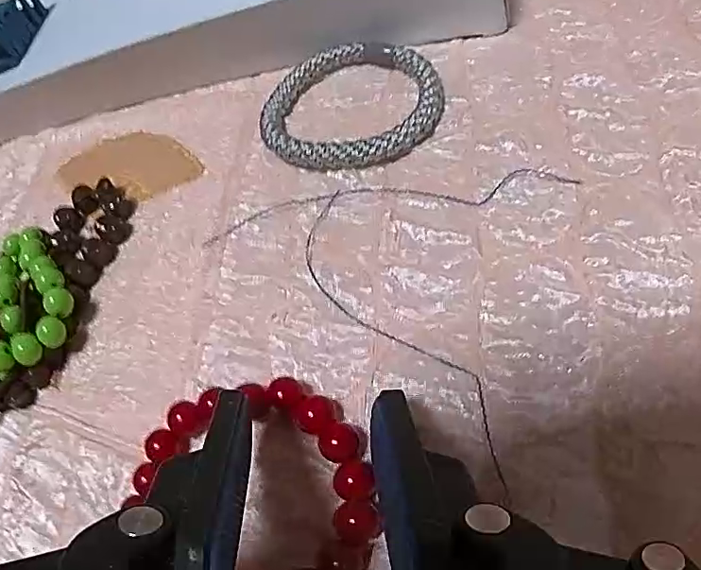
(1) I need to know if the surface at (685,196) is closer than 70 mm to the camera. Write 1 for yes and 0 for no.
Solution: 0
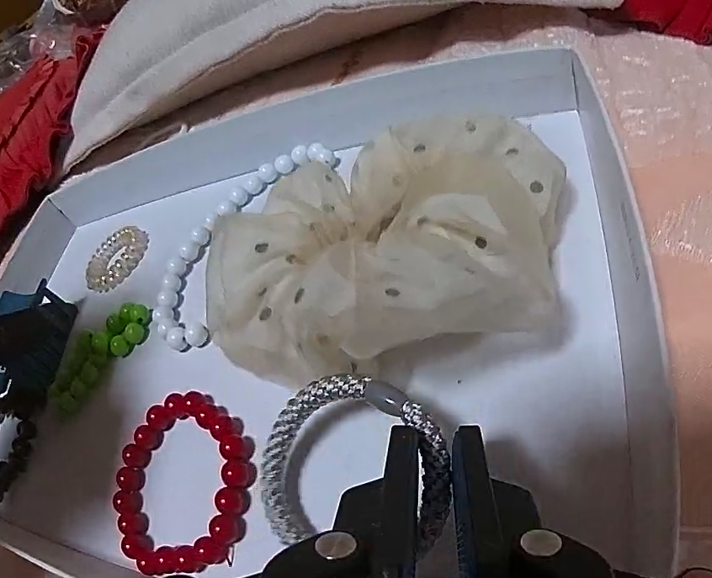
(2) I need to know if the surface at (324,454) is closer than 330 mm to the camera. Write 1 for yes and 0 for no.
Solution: 1
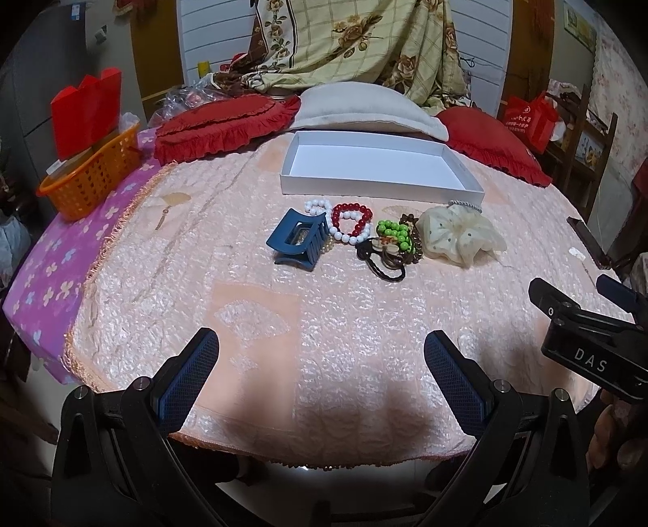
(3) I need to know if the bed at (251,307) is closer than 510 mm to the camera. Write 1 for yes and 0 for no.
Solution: 1
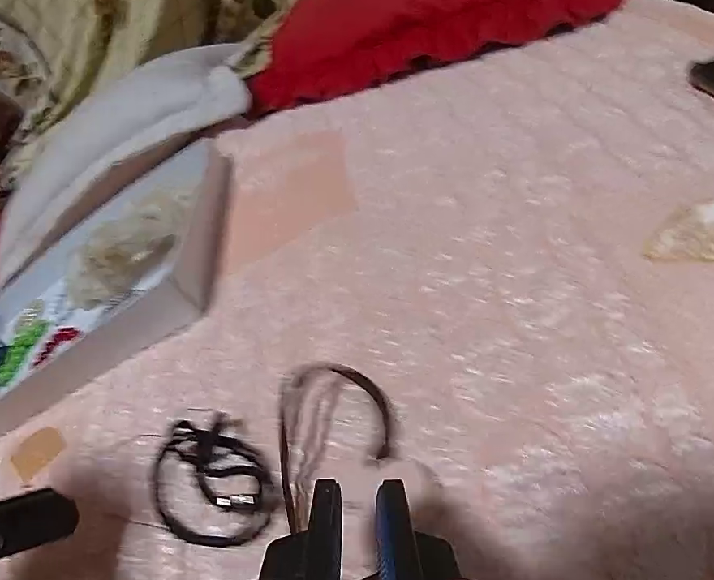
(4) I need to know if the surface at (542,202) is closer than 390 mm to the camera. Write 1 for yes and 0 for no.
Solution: 1
